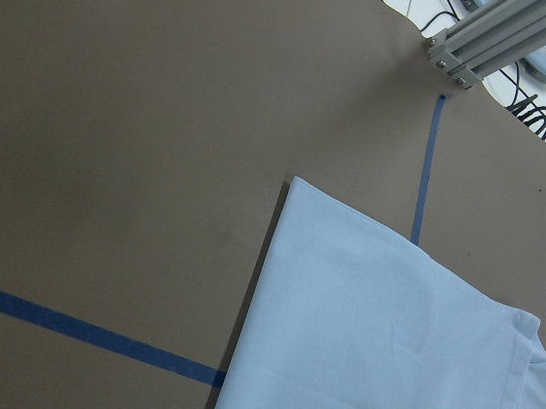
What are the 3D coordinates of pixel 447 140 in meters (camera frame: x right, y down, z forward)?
(0.187, -0.069, 0.483)

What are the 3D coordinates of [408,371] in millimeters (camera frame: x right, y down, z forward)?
(113, 140, 378)

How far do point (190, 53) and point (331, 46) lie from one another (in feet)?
0.483

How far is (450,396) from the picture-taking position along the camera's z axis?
0.394m

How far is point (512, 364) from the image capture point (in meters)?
0.445

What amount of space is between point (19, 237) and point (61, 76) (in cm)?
10.7

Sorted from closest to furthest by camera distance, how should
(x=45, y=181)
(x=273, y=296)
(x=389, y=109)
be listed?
(x=45, y=181) < (x=273, y=296) < (x=389, y=109)

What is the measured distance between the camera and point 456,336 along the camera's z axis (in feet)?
1.365

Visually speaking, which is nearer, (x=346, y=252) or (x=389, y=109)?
(x=346, y=252)

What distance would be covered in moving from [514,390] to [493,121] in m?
0.300

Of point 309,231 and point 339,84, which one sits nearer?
point 309,231

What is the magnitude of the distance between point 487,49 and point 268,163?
0.276 m

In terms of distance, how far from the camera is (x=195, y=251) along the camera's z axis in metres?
0.309

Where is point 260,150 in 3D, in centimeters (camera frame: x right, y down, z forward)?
(-1.0, -4.3, 35.6)

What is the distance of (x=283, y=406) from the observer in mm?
314

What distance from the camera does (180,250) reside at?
0.304 meters

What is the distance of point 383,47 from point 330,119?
0.124m

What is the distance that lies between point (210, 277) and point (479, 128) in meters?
0.375

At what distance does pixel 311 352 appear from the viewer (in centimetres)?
33.6

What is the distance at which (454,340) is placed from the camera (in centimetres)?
41.4

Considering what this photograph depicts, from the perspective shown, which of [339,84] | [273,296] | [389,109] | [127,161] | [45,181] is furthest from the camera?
[389,109]

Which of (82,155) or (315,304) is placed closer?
(82,155)

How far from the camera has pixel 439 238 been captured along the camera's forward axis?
1.440 ft
